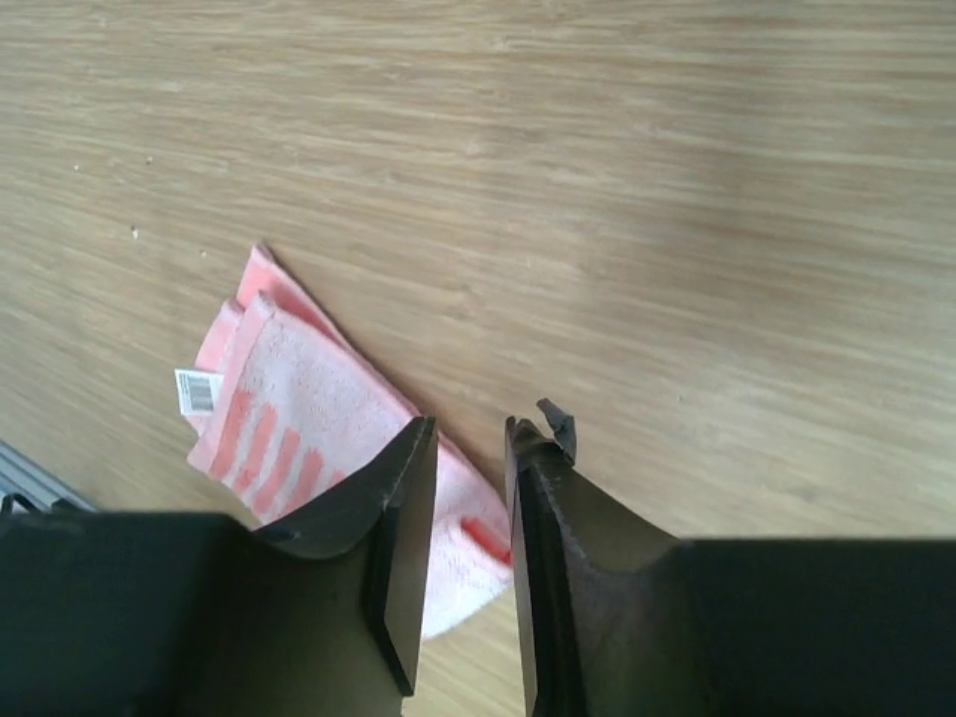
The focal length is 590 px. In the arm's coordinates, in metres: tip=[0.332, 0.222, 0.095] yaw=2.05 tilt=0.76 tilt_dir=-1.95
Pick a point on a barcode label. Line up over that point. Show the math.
Barcode label: at (200, 387)
Where the gripper would land: (592, 346)
Gap right in the picture ≈ -0.254 m
Gap up in the picture ≈ -0.070 m
Picture right, in the arm's axes = (cos(yaw), sin(yaw)) = (cos(2.05), sin(2.05)) = (-0.461, 0.887)
Picture up, in the arm's axes = (-sin(yaw), cos(yaw)) = (-0.887, -0.461)
Move = gap right × picture right + gap up × picture up = -0.254 × (-0.461, 0.887) + (-0.070) × (-0.887, -0.461) = (0.179, -0.193) m
Target = tip + move = (0.332, 0.222) + (0.179, -0.193) = (0.511, 0.029) m
Length of the move = √(0.179² + (-0.193)²) = 0.263 m
Lined up before moving (within 0.02 m)? 0.263 ≥ 0.02, so no
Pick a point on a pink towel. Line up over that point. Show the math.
Pink towel: at (303, 414)
Where the gripper would land: (592, 346)
Gap right in the picture ≈ -0.160 m
Gap up in the picture ≈ -0.065 m
Picture right, in the arm's axes = (cos(yaw), sin(yaw)) = (cos(2.05), sin(2.05)) = (-0.461, 0.887)
Picture up, in the arm's axes = (-sin(yaw), cos(yaw)) = (-0.887, -0.461)
Move = gap right × picture right + gap up × picture up = -0.160 × (-0.461, 0.887) + (-0.065) × (-0.887, -0.461) = (0.131, -0.112) m
Target = tip + move = (0.332, 0.222) + (0.131, -0.112) = (0.463, 0.110) m
Length of the move = √(0.131² + (-0.112)²) = 0.172 m
Lined up before moving (within 0.02 m)? 0.172 ≥ 0.02, so no
